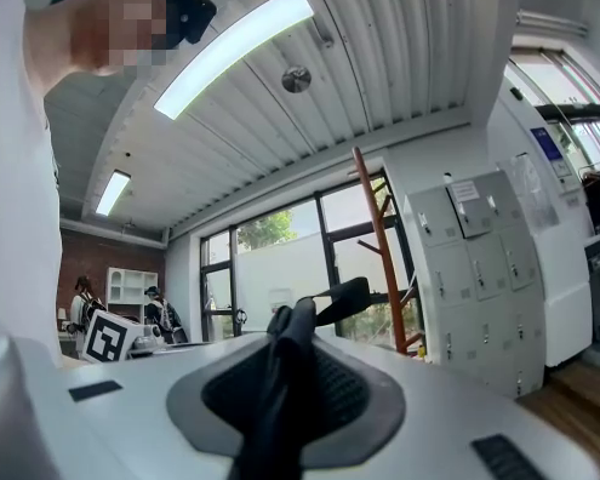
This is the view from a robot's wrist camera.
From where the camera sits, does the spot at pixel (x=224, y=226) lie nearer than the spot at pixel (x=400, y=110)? Nope.
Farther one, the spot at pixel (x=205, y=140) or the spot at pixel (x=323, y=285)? The spot at pixel (x=323, y=285).
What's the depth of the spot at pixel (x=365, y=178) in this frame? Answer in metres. 0.61 m.
